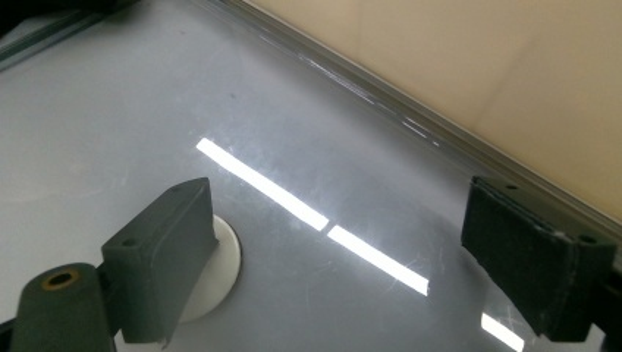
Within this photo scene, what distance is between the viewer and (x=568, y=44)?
0.265ft

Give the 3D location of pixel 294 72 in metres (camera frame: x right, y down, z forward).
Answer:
(-0.008, -0.047, 0.147)

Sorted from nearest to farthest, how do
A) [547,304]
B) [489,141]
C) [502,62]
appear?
[547,304] → [502,62] → [489,141]

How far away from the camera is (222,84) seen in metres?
0.14

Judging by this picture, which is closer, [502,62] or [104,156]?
[502,62]

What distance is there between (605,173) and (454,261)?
0.05m

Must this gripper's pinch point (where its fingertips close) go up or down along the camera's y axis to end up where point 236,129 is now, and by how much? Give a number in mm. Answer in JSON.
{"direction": "up", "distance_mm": 25}

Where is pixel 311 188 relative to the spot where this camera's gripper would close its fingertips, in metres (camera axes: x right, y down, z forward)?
(-0.008, -0.002, 0.006)

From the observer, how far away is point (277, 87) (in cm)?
14.3

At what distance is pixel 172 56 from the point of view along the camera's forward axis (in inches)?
6.10

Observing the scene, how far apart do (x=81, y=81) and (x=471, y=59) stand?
0.17 metres

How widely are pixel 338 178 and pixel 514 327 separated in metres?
0.07

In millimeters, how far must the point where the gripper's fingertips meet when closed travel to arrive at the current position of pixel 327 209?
6

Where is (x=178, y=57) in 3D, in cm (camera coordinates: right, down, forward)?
(-6.4, -5.7, 15.4)

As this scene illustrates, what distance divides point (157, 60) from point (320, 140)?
9.2 centimetres

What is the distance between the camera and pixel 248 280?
0.338ft

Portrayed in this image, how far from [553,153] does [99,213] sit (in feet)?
0.52

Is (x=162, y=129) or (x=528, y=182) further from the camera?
(x=162, y=129)

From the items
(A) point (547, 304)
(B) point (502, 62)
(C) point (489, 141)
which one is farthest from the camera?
(C) point (489, 141)

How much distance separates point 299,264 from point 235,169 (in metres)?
0.04

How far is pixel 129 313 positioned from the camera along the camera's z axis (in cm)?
6.0

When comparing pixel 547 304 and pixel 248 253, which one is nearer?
pixel 547 304

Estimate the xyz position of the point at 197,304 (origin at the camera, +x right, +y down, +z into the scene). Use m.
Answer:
(-0.035, 0.039, 0.097)

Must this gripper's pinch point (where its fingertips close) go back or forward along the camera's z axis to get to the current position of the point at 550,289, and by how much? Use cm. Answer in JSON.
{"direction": "back", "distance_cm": 5.1}

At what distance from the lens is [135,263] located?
5.7 centimetres

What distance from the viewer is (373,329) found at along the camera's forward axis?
95mm

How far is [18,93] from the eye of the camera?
0.15m
